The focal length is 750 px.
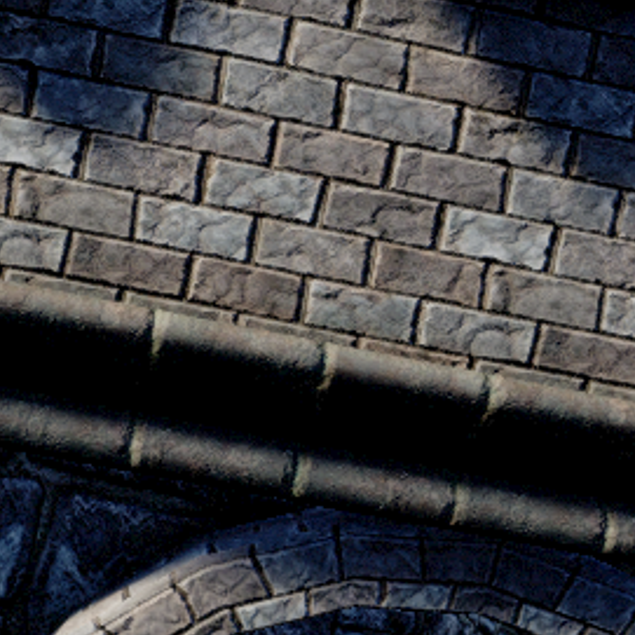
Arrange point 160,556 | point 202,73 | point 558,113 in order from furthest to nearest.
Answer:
point 160,556 > point 558,113 > point 202,73

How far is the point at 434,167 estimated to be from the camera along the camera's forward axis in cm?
247

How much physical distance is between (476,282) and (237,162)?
83 cm

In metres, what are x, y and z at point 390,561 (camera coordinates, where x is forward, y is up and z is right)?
(2.58, -0.86, 0.25)

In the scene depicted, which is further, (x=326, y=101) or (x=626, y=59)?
(x=626, y=59)

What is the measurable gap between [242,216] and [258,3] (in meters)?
0.64

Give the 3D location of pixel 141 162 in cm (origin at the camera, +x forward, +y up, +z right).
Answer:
(233, 46, -55)

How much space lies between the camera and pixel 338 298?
2.39 meters

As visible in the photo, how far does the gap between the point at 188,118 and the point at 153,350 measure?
2.35 feet

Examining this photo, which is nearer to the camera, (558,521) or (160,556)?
(558,521)

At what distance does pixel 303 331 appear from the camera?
236 cm

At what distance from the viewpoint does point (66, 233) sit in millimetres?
2272

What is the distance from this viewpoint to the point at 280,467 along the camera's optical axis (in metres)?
2.38

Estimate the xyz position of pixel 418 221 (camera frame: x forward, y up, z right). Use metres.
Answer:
(2.45, 0.28, 0.30)

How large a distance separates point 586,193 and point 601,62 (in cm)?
40

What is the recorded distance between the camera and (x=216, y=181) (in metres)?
2.36

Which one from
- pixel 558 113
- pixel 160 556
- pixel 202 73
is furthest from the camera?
pixel 160 556

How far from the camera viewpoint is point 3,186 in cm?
225

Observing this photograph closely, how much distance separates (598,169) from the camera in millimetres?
2551

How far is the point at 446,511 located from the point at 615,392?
651mm

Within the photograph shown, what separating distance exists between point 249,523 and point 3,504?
3.06ft

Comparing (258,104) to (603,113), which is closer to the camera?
(258,104)

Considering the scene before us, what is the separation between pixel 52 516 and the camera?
8.73ft
